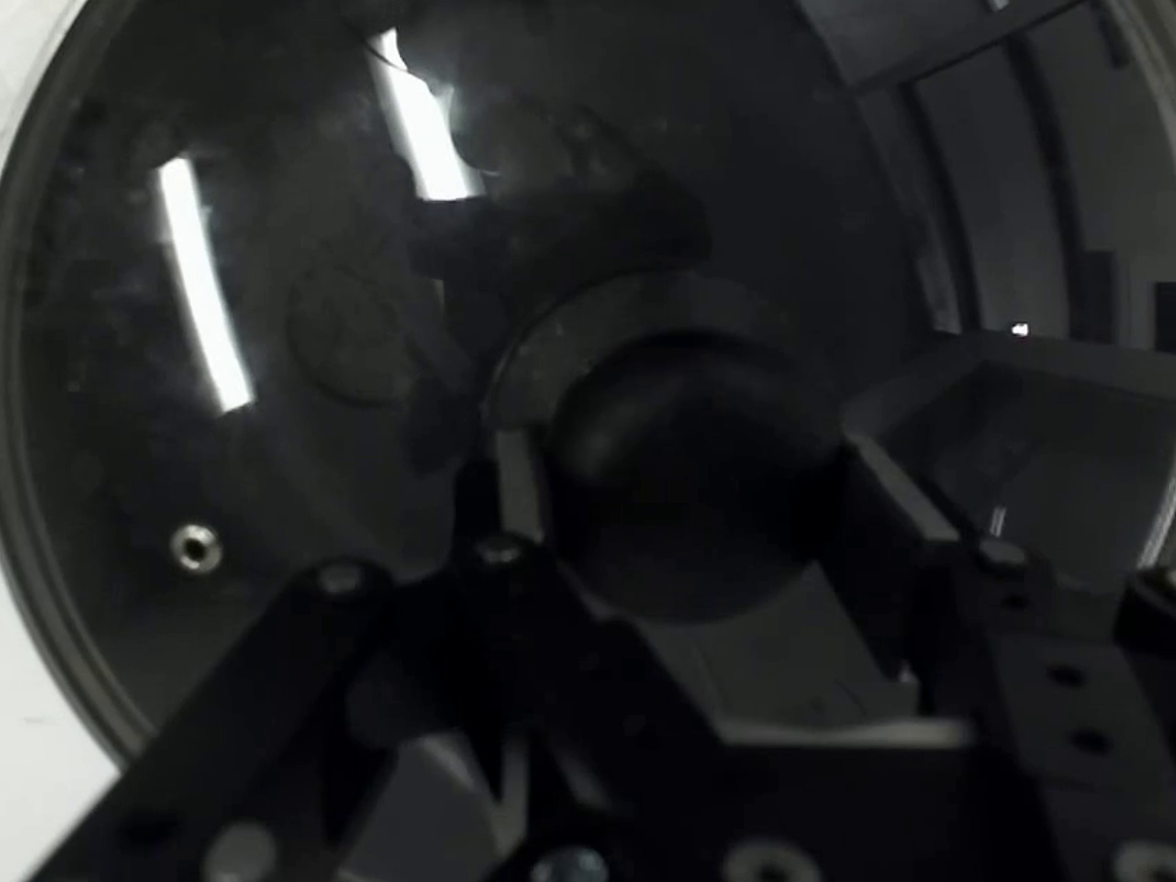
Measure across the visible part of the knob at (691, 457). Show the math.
Physical size: about 4.5 cm
Opposite edges: (691, 336), (691, 623)
Size in pixels = 623 - 336 = 287 px
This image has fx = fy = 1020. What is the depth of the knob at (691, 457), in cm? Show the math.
Depth = focal length * physical size / size in pixels = 1020 * 4.5 / 287 = 16.0 cm
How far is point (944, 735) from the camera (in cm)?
10.2
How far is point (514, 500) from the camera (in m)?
0.14
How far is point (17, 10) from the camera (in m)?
0.30
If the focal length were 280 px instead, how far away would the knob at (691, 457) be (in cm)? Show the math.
Depth = focal length * physical size / size in pixels = 280 * 4.5 / 287 = 4.4 cm
